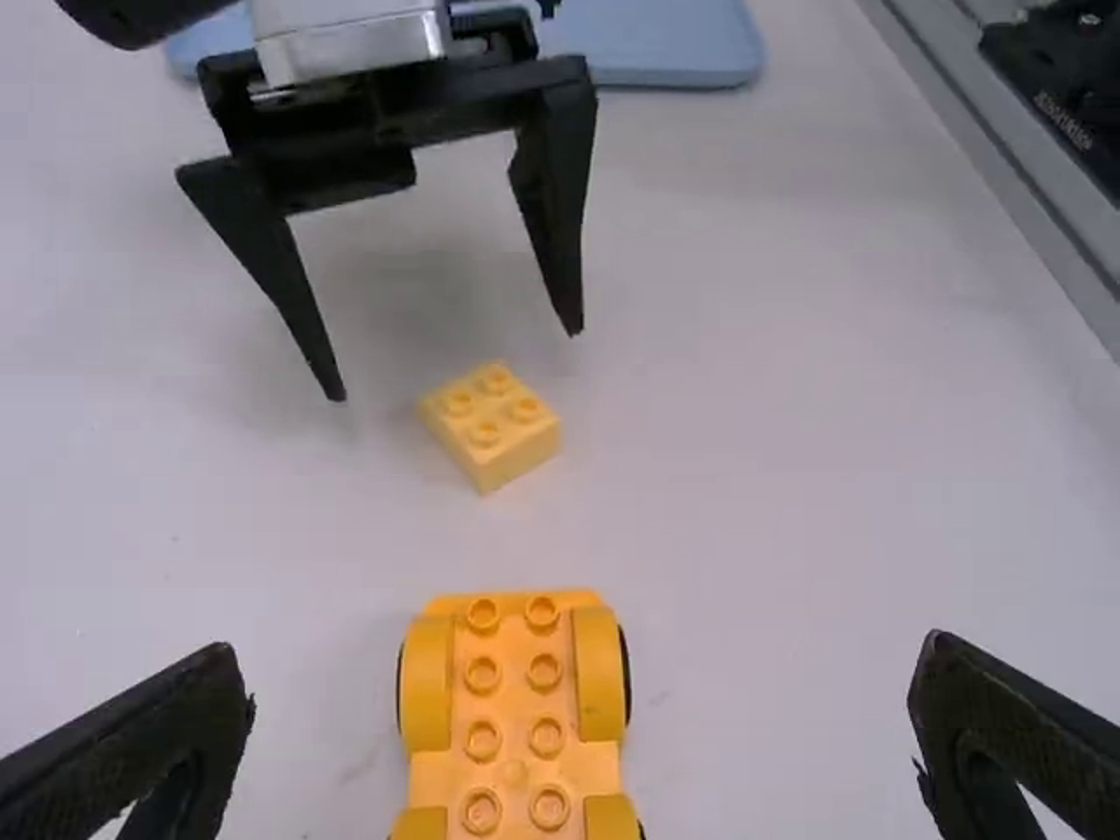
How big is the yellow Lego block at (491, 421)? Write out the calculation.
Physical size ≈ 4.1 cm
Edge pixels: (460, 380), (530, 470)
Apparent size = √((530 − 460)² + (470 − 380)²) = 114 px
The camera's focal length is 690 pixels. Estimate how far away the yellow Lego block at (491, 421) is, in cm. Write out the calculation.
Depth = focal length × physical size / apparent size = 690 × 4.1 / 114 = 24.8 cm
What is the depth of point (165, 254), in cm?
31.4
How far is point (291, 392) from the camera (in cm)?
26.5
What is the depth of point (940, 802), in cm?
8.8
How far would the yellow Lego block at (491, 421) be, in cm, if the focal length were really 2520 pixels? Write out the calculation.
Depth = focal length × physical size / apparent size = 2520 × 4.1 / 114 = 90.6 cm
